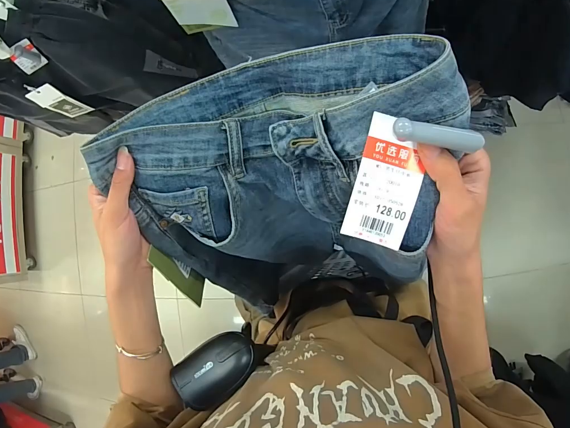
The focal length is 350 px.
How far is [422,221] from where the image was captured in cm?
23.2

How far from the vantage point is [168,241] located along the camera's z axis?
1.040 feet

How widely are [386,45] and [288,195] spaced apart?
17.0 cm

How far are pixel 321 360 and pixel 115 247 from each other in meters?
0.213

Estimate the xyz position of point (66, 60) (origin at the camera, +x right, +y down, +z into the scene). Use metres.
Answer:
(-0.360, -0.259, 0.453)

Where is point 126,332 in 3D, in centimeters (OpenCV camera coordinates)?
(-15.6, 11.9, 30.5)

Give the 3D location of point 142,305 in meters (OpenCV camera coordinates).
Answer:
(-0.139, 0.091, 0.313)

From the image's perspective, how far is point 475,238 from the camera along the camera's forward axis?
22.7 cm

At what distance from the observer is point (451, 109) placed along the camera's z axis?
0.195 metres

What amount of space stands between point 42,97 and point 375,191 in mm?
609

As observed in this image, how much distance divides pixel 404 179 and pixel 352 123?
0.168ft

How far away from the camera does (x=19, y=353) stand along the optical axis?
1392 millimetres

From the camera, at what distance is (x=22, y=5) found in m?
0.316

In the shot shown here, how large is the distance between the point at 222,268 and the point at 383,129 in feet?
0.930

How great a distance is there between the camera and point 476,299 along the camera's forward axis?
26.2cm

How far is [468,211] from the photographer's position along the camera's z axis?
0.211 metres

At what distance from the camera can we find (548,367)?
793 mm

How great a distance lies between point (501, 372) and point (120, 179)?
43.18 inches
